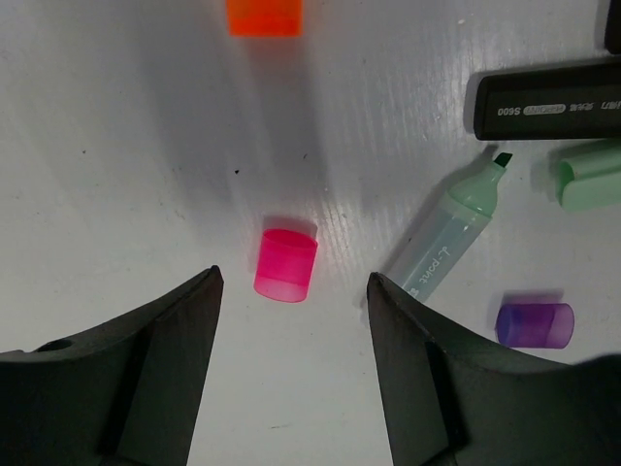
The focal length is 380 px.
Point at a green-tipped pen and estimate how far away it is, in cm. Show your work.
Position in the image: (451, 233)
Edges: (436, 205), (476, 237)
Size in the image = √((476 - 436)² + (237 - 205)²) = 51 px
Real size ≈ 2.3 cm
Depth = focal length · real size / size in the image = 380 · 2.3 / 51 = 17.1 cm
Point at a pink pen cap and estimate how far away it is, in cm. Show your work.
Position in the image: (285, 265)
Edges: (277, 300), (292, 231)
Size in the image = √((292 - 277)² + (300 - 231)²) = 71 px
Real size ≈ 3.4 cm
Depth = focal length · real size / size in the image = 380 · 3.4 / 71 = 18.2 cm
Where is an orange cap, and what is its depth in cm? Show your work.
Position in the image: (264, 17)
Edges: (227, 18), (303, 18)
Size in the image = 303 - 227 = 76 px
Real size ≈ 2.6 cm
Depth = focal length · real size / size in the image = 380 · 2.6 / 76 = 13.0 cm
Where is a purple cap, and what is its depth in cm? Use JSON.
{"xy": [536, 324], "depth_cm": 18.9}
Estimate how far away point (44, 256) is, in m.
0.194
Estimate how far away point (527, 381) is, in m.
0.044
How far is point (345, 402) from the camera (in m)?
0.240
